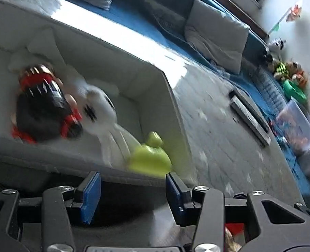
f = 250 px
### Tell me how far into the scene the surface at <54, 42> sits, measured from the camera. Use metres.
roughly 0.283 metres

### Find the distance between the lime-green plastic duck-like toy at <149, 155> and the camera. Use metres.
roughly 0.256 metres

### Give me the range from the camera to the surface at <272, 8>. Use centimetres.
roughly 252.0 centimetres

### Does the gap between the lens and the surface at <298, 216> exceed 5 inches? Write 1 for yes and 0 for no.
0

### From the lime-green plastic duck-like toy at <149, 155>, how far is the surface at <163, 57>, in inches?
roughly 14.5 inches

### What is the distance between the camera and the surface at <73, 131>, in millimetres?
roughly 227 millimetres

